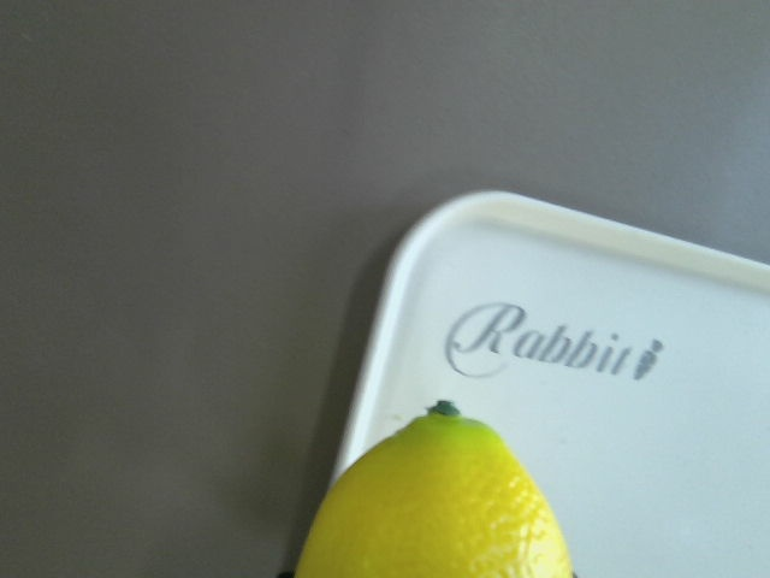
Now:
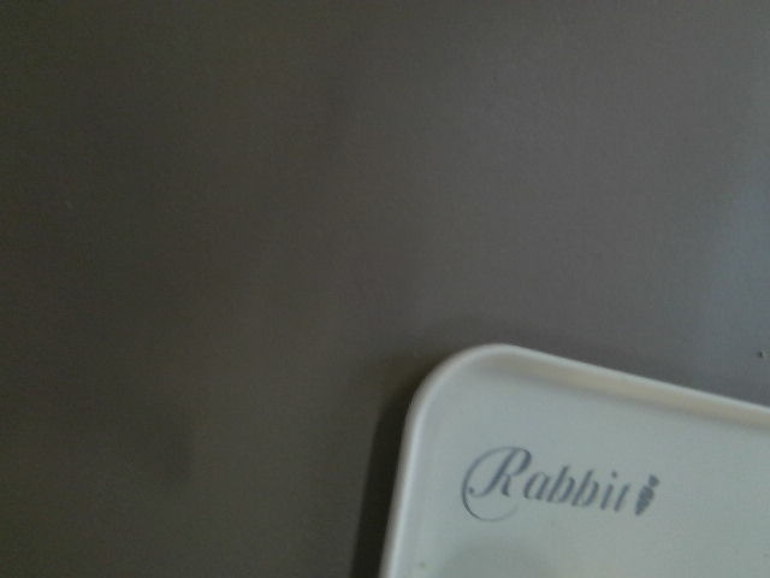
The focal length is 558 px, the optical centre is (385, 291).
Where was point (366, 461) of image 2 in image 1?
[347, 313]
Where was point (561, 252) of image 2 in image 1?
[568, 91]
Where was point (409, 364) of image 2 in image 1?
[395, 210]
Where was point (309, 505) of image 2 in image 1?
[286, 357]
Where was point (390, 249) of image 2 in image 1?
[373, 78]
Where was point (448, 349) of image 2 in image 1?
[438, 196]
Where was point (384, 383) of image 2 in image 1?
[367, 229]
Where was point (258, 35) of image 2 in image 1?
out of view
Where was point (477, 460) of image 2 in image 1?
[468, 317]
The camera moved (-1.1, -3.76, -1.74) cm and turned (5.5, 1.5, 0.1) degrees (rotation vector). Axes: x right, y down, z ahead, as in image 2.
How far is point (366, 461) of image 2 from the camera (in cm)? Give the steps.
Match in image 1: (347, 313)
Lens distortion: small
With the camera's turn undone = (347, 313) rotated by (-5.5, -1.5, -0.1) degrees = (332, 367)
Parallax in y = 367 - 461 = -94 px
Pixels from centre = 367 - 291 = 76 px
Depth = (focal length × move down - pixels from centre × move ahead) / parallax = (558 × (-3.76) - 76 × (-1.74)) / (-94) = (-2098.08 - (-132.24)) / (-94) = -1965.84 / (-94) = 20.9 cm
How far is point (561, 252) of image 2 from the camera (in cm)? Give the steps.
Match in image 1: (568, 91)
Lens distortion: small
With the camera's turn undone = (568, 91) rotated by (-5.5, -1.5, -0.1) degrees = (547, 151)
Parallax in y = 151 - 252 = -101 px
Pixels from centre = 151 - 291 = -140 px
Depth = (focal length × move down - pixels from centre × move ahead) / parallax = (558 × (-3.76) - (-140) × (-1.74)) / (-101) = (-2098.08 - 243.6) / (-101) = -2341.68 / (-101) = 23.2 cm
